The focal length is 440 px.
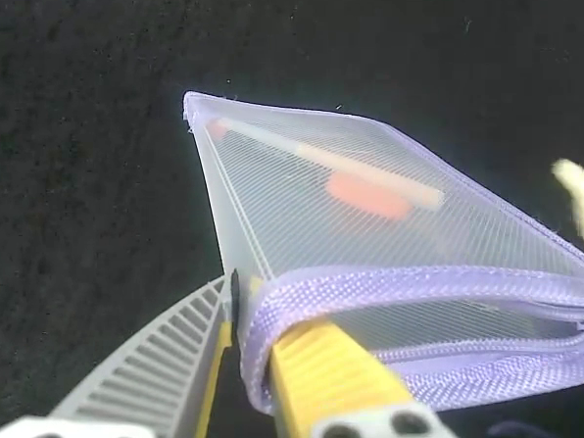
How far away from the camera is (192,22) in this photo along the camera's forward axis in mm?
288

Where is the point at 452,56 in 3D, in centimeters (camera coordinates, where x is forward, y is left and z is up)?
(32.0, -11.4, 11.6)

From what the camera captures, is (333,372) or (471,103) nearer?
(333,372)

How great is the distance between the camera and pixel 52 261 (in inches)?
10.82

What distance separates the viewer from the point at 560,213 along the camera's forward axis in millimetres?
340

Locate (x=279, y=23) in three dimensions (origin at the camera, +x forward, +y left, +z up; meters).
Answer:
(0.299, 0.008, 0.131)

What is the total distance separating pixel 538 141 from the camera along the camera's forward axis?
335mm

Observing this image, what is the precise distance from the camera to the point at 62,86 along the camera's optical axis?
0.275 m

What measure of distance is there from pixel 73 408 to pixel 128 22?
0.264 meters

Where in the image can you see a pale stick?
(365,168)

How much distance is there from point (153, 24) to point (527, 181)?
11.22 inches

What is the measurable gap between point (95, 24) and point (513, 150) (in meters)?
0.300

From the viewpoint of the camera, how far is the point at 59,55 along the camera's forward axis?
27.4 cm

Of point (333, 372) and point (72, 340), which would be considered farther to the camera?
point (72, 340)

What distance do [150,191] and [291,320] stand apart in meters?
0.202

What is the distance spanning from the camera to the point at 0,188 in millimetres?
269

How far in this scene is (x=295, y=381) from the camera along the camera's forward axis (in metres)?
0.094
